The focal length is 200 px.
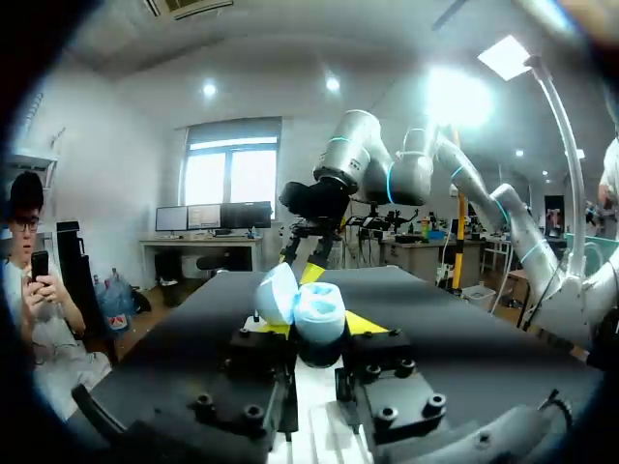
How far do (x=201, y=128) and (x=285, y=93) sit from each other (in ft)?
4.648

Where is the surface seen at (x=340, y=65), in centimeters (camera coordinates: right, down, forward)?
(27.7, -212.3, 184.9)

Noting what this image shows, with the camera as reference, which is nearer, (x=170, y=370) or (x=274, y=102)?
(x=170, y=370)

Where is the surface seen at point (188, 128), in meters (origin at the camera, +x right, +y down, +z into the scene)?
(-2.065, -1.718, 2.397)

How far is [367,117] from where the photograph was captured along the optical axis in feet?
1.259

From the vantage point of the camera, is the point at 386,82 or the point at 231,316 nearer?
the point at 231,316

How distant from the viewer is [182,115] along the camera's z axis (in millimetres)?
2103

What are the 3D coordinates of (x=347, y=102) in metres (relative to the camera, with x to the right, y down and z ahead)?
(0.421, -1.932, 2.468)

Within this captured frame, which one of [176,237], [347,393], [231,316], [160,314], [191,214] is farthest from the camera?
[191,214]

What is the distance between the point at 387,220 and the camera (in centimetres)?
190.0

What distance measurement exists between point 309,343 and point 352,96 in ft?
10.058

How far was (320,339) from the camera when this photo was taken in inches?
3.64

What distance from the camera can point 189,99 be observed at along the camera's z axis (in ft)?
6.085

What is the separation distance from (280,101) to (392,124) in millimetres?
1734

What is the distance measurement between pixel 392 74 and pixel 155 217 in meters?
3.773

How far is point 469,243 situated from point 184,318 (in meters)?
2.220

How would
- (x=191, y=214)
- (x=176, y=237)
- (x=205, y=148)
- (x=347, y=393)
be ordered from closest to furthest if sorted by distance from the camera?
(x=347, y=393) < (x=176, y=237) < (x=191, y=214) < (x=205, y=148)

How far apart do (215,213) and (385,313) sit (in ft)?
8.061

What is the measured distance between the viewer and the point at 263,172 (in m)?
2.761

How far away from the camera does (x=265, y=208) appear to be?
245.9cm

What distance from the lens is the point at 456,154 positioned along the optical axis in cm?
53.0

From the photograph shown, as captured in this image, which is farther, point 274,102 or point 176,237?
point 274,102

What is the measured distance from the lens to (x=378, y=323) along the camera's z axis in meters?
0.338
